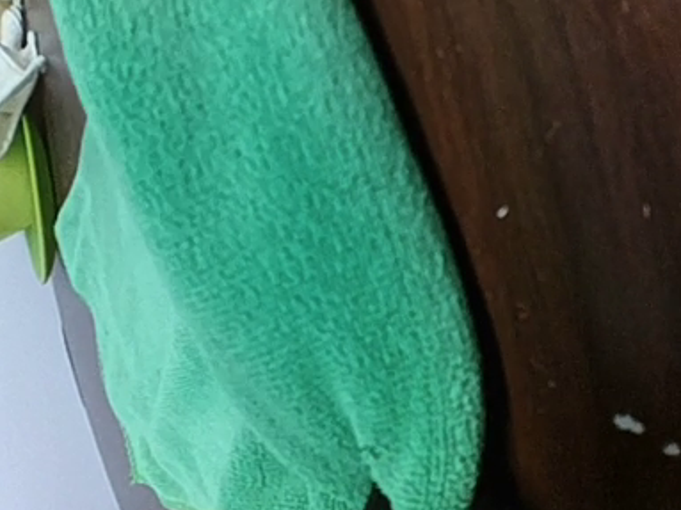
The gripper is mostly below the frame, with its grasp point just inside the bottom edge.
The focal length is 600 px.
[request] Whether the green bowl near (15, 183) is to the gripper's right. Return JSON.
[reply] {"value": false}
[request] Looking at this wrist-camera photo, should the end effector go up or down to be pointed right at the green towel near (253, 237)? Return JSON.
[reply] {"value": "up"}
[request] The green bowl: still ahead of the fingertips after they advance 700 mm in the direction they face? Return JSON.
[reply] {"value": false}
